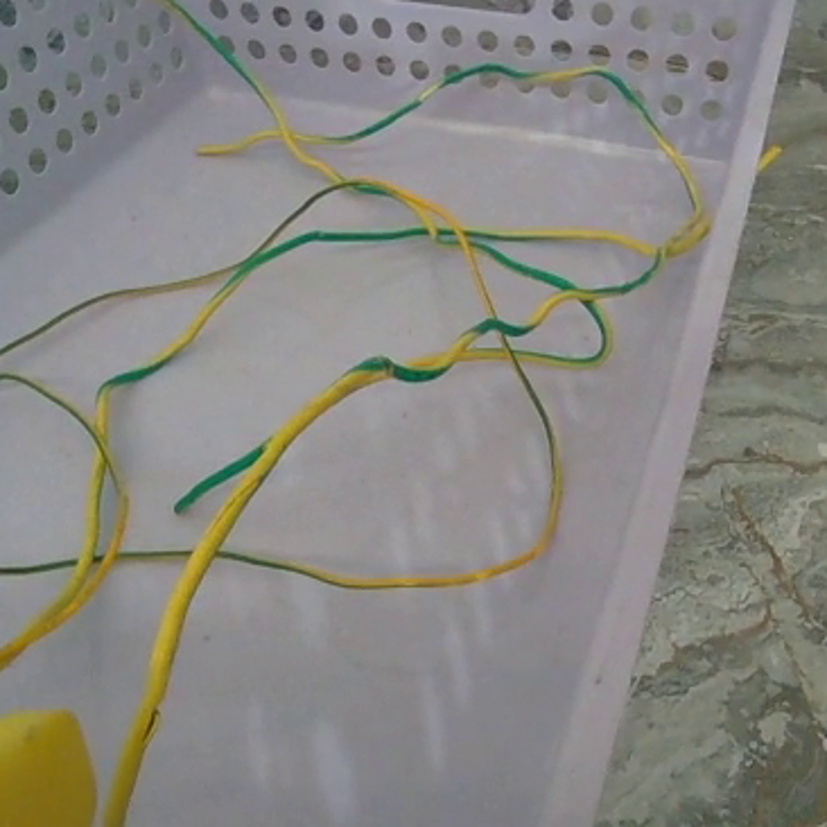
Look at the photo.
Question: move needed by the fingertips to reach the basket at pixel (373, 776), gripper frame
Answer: left 3 centimeters; down 7 centimeters; forward 6 centimeters

